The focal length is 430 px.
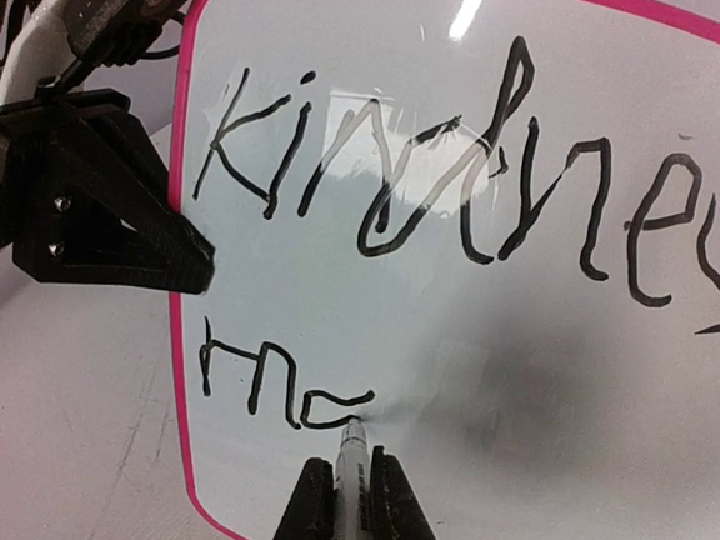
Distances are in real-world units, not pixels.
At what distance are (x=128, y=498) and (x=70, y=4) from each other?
30.0 centimetres

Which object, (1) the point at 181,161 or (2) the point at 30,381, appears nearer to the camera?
(1) the point at 181,161

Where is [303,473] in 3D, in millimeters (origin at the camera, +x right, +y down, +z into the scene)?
(-12, 44, 85)

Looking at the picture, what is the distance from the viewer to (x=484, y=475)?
0.139 m

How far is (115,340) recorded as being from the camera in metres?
0.330

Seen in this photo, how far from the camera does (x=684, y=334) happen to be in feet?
0.335

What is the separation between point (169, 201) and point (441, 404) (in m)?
0.123

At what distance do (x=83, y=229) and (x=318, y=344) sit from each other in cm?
10.6

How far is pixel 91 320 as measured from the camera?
0.345 meters

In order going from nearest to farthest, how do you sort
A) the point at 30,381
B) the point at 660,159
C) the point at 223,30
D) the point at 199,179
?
the point at 660,159 → the point at 223,30 → the point at 199,179 → the point at 30,381

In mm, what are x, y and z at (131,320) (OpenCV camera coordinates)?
(-200, 46, 341)

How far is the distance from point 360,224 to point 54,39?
0.442ft

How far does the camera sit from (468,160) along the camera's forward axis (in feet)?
0.369

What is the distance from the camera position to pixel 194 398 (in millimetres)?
180

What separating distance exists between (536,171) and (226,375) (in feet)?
0.453

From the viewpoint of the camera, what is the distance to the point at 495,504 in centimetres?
14.2

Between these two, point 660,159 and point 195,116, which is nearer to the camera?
point 660,159

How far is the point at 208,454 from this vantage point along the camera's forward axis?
190mm

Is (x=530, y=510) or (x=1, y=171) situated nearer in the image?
(x=1, y=171)

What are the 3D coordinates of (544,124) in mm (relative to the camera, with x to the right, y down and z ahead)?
(49, -38, 102)

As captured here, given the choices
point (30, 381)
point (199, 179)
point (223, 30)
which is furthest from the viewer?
point (30, 381)

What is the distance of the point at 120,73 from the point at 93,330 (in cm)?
34.1

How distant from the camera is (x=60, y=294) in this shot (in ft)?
1.204
